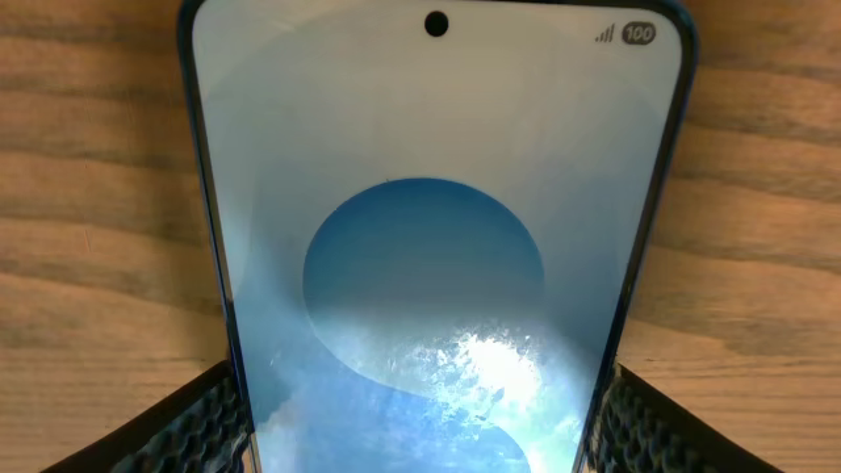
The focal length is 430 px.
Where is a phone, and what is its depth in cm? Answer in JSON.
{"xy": [434, 133], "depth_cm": 6.8}
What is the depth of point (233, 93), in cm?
6.6
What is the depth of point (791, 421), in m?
0.100
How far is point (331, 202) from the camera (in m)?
0.072
